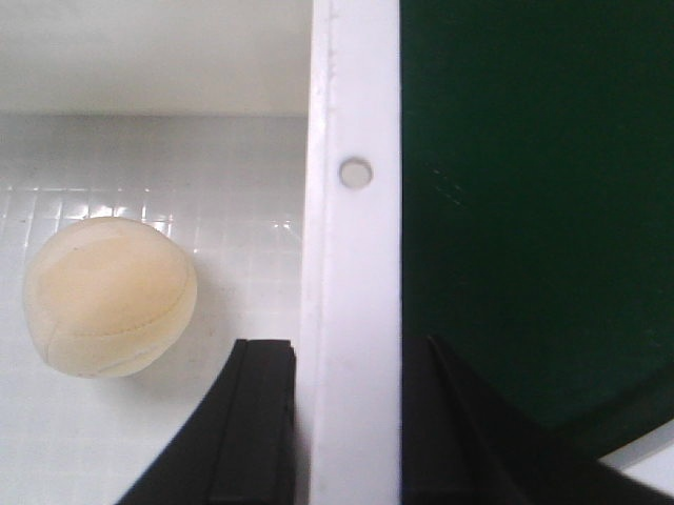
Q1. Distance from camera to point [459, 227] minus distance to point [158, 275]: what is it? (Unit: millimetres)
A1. 97

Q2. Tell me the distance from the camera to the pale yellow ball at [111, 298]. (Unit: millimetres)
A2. 246

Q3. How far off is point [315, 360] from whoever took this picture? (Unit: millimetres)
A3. 91

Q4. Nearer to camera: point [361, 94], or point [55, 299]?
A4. point [361, 94]

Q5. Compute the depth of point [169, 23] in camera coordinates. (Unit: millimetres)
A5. 257

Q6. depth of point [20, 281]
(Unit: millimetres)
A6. 316

